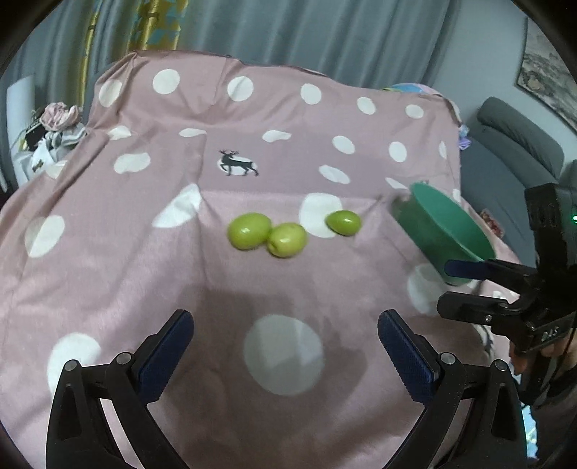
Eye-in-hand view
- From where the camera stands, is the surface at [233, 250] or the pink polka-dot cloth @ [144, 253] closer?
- The pink polka-dot cloth @ [144, 253], by the look of it.
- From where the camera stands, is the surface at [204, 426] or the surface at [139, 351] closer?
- The surface at [139, 351], by the look of it.
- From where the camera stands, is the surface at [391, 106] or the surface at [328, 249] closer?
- The surface at [328, 249], by the look of it.
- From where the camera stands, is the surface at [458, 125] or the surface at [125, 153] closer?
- The surface at [125, 153], by the look of it.
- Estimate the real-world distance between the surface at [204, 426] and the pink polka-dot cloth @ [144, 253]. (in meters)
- Roughly 0.147 m in a straight line.
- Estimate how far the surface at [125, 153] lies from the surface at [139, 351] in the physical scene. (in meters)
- I'd say 0.383 m.
